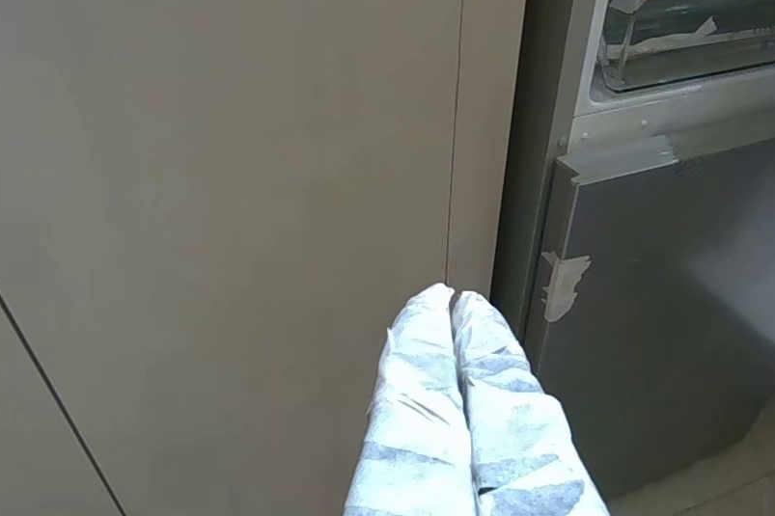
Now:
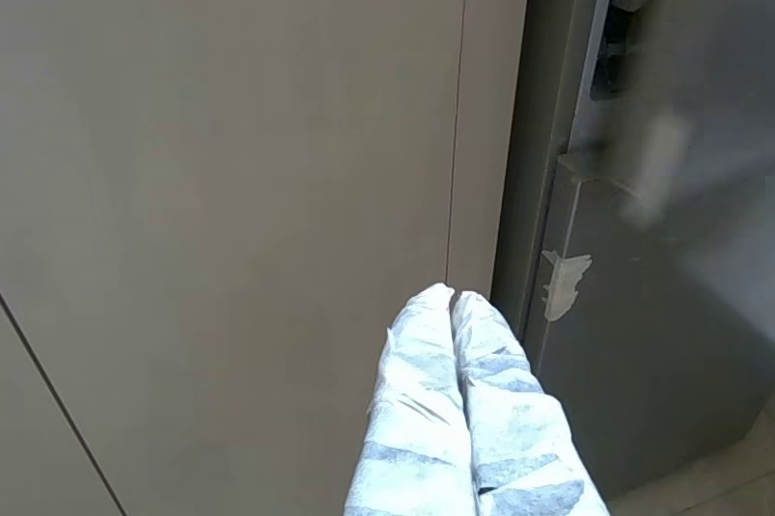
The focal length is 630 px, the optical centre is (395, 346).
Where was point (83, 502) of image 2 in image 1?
[83, 503]
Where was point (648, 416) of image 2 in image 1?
[647, 417]
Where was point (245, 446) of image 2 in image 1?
[245, 447]
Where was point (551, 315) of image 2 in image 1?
[551, 316]
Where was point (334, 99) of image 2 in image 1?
[333, 101]
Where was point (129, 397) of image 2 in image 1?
[129, 399]
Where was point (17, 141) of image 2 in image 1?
[18, 142]
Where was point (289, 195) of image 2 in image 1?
[288, 196]
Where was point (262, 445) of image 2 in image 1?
[262, 446]
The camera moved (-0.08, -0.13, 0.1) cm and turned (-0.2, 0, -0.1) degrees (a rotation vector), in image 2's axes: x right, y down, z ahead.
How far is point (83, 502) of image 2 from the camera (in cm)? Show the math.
Same point in image 1: (83, 503)
Lens distortion: small
Corrected for the turn = (83, 503) rotated by (0.2, 0, 0.1) degrees = (83, 500)
Shift in y = 500 − 502 = -2 px, too small to triangulate
Depth ≈ 73.4 cm
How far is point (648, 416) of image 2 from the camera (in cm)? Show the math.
Same point in image 1: (647, 417)
Lens distortion: small
Corrected for the turn = (647, 417) rotated by (0.2, 0, 0.1) degrees = (647, 415)
Shift in x = 647 − 648 = -1 px, too small to triangulate
Depth ≈ 104.9 cm
